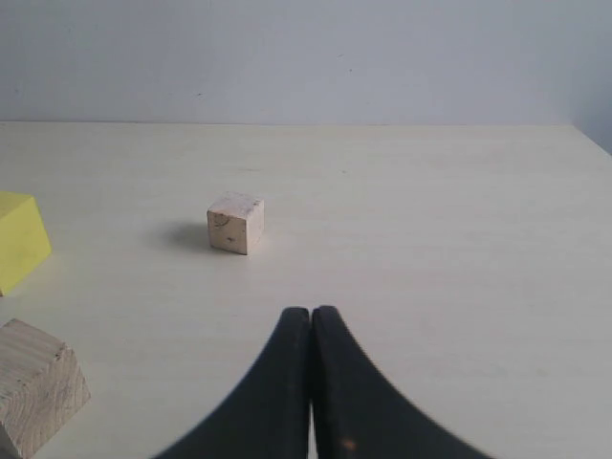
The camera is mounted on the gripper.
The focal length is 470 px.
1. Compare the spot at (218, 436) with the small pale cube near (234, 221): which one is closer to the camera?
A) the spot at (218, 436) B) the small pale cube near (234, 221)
A) the spot at (218, 436)
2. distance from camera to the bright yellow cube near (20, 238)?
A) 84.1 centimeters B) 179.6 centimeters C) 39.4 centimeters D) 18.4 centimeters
C) 39.4 centimeters
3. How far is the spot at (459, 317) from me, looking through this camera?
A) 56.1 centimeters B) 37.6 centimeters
B) 37.6 centimeters
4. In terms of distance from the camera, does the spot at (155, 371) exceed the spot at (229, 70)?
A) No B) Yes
A) No
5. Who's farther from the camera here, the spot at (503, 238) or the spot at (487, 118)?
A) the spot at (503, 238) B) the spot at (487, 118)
B) the spot at (487, 118)
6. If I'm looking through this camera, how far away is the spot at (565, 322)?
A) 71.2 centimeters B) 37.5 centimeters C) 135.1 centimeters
B) 37.5 centimeters
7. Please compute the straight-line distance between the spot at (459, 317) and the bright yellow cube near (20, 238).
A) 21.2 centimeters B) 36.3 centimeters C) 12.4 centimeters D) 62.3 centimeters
B) 36.3 centimeters
